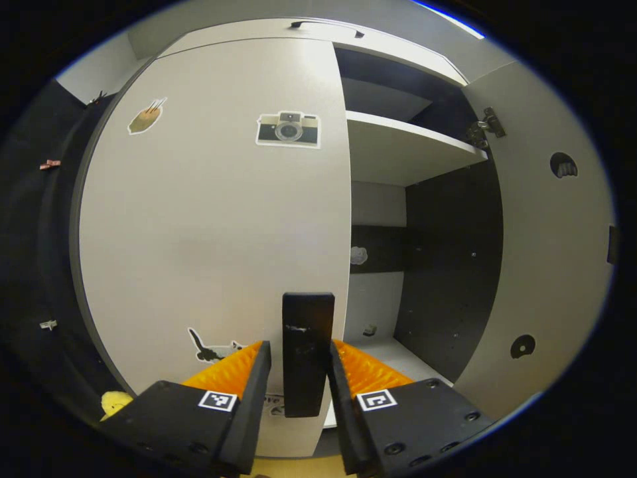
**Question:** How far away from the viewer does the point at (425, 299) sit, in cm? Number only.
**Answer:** 40.1

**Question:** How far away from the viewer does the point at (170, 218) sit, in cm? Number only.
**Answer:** 13.0

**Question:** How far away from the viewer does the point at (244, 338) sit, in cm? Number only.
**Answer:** 14.3

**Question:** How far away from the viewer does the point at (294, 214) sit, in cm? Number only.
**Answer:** 14.8

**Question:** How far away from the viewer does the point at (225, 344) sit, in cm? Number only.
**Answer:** 14.0

